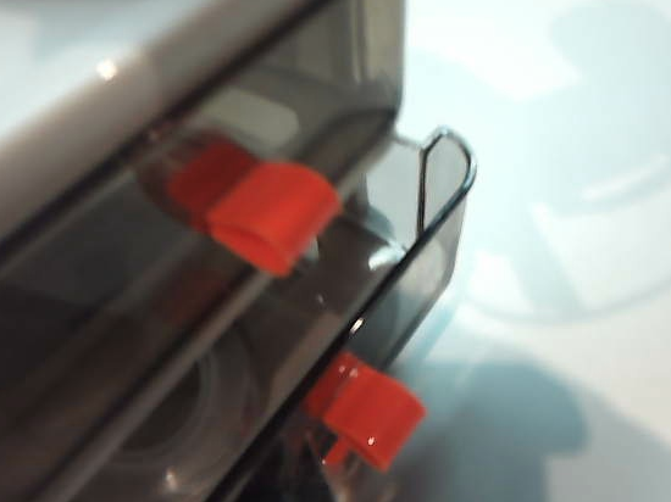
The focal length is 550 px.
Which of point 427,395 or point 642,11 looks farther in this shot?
point 642,11

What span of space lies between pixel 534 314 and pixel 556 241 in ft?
0.13

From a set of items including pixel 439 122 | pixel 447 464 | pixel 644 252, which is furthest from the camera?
pixel 439 122

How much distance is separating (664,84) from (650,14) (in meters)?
0.08

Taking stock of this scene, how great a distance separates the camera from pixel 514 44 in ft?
1.11

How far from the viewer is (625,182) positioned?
0.852 ft

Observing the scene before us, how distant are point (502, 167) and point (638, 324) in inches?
3.88

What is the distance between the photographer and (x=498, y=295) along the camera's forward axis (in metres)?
0.23

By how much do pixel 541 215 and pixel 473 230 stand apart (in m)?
0.03

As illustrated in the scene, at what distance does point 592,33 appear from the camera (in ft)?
1.11

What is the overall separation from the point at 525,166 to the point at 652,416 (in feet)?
0.42

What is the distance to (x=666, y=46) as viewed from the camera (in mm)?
324

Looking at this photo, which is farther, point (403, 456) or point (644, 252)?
point (644, 252)

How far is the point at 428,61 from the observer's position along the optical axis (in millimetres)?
335

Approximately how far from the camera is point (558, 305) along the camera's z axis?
0.727 feet

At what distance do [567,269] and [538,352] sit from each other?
1.70 inches

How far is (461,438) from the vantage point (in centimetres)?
19.2

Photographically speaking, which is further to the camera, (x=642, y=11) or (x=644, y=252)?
(x=642, y=11)

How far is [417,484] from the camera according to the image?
0.18 metres

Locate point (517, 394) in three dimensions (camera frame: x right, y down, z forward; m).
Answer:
(0.066, 0.052, 0.200)

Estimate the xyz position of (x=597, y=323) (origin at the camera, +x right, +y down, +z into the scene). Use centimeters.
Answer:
(10.2, 2.8, 21.5)

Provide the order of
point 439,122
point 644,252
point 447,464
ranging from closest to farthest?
point 447,464 → point 644,252 → point 439,122

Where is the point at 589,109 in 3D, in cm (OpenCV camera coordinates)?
(13.7, -7.6, 29.5)
